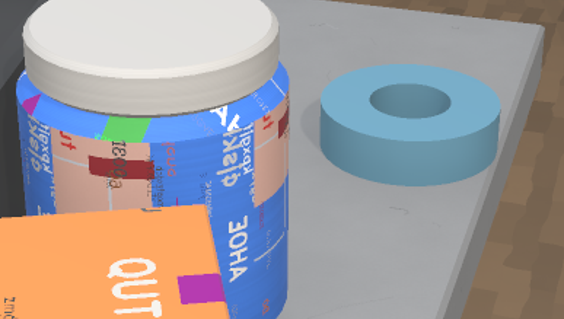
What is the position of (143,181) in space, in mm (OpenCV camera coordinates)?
(-39, 6, 412)

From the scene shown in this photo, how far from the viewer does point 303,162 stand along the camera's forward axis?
56.8 cm

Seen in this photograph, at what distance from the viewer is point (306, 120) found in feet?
1.971

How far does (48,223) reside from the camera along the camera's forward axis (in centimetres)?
38.3

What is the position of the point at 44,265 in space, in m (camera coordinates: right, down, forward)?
(-0.059, 0.026, 0.365)

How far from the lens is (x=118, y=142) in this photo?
407 mm

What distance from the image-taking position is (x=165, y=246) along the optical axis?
1.225 ft

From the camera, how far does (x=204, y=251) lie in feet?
1.219

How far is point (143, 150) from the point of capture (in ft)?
1.336

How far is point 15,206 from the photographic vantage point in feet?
1.550

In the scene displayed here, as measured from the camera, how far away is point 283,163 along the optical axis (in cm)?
44.2
